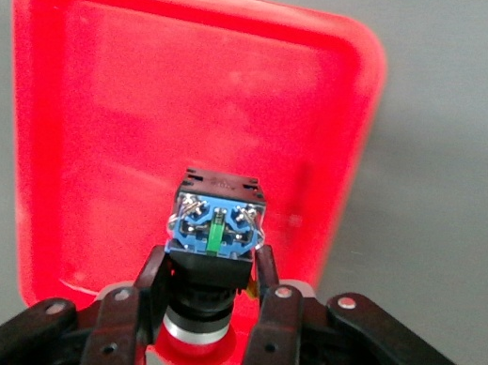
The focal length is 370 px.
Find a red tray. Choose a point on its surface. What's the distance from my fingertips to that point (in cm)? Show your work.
Where the fingertips would meet: pixel (213, 281), depth ≈ 16.4 cm
Red tray: pixel (150, 78), depth ≈ 29.5 cm
Forward = object depth - fingertip depth = 29.5 - 16.4 = 13.1 cm
Right of the fingertips ≈ -5.9 cm
Down from the fingertips ≈ -11.5 cm
Straight-line distance = sqrt(forward^2 + right^2 + down^2) = sqrt(13.1^2 + (-5.9)^2 + (-11.5)^2) = 18.4 cm
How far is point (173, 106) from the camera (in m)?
0.300
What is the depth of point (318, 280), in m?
0.337
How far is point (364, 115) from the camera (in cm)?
25.9
